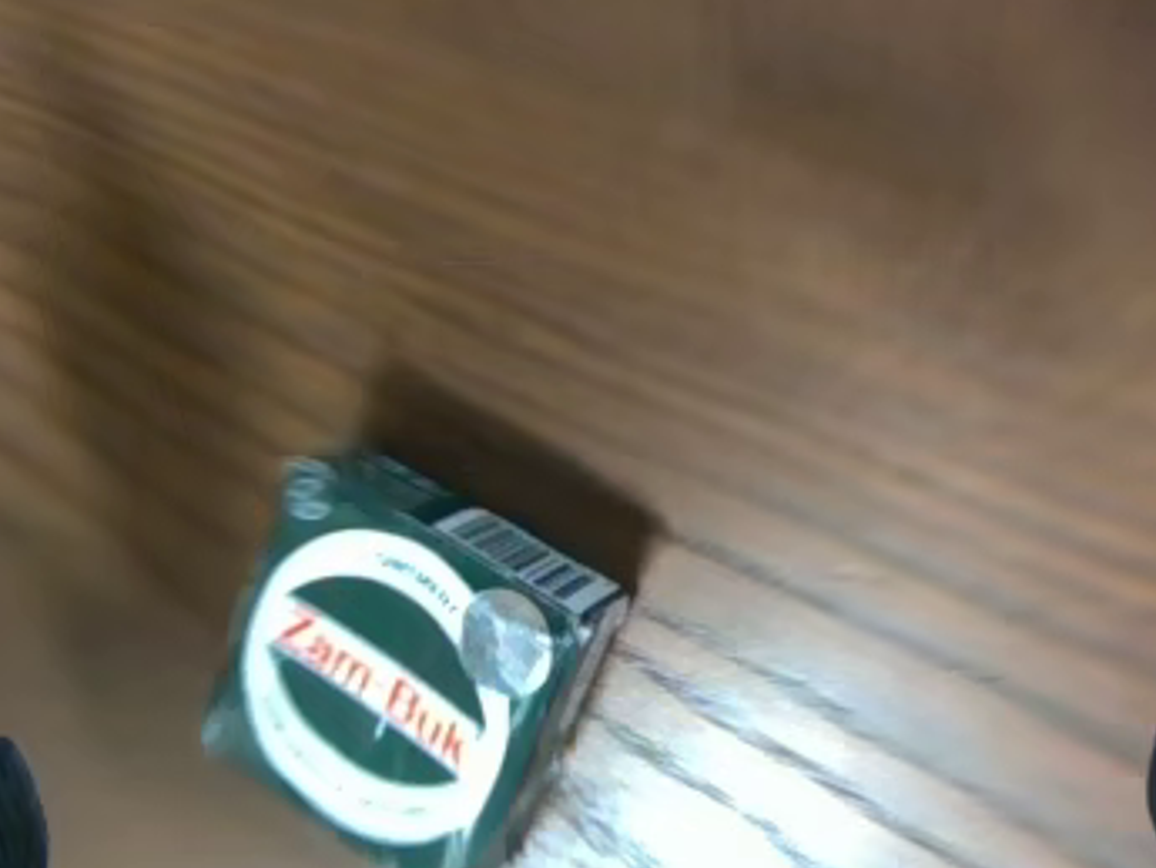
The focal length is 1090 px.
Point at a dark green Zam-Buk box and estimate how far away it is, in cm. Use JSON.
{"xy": [423, 628], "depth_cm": 18.9}
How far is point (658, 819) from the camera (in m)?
0.199
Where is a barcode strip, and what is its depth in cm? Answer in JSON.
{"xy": [477, 527], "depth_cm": 19.6}
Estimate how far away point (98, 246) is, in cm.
24.6
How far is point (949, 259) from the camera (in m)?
0.171
